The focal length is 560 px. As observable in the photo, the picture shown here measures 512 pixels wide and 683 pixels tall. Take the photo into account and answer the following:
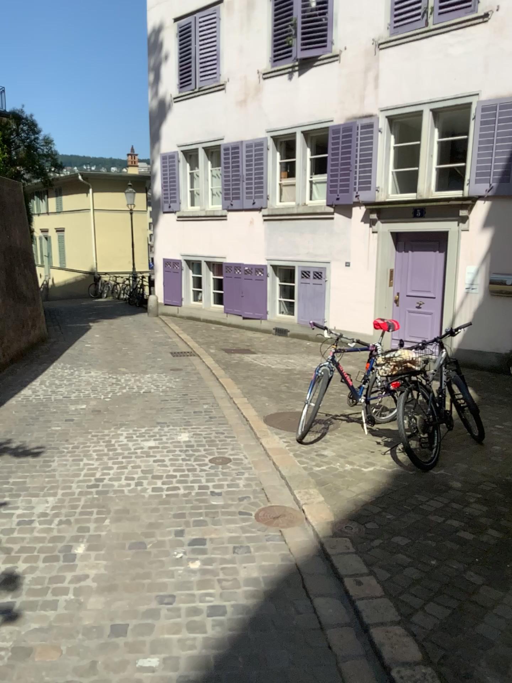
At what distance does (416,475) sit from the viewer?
4.07 meters

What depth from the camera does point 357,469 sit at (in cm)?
414

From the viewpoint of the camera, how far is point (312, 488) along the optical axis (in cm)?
380

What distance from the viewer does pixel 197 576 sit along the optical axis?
8.96 ft

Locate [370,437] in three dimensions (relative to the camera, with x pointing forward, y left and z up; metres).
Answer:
(4.91, -0.99, -0.85)

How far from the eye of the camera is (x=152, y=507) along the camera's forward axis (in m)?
3.48

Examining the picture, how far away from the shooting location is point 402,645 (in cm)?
222

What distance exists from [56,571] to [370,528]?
5.55ft

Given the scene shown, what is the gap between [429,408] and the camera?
447cm

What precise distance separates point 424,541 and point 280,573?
849 mm

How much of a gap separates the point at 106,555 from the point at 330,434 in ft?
8.27

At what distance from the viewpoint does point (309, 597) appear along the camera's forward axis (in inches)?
102

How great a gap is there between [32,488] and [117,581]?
1.38m

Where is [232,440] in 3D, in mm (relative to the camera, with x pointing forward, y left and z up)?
(4789, 213, -854)

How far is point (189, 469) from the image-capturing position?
4.12m

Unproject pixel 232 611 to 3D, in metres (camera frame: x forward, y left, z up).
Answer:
(2.47, 0.11, -1.19)

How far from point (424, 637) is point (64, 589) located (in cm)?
159
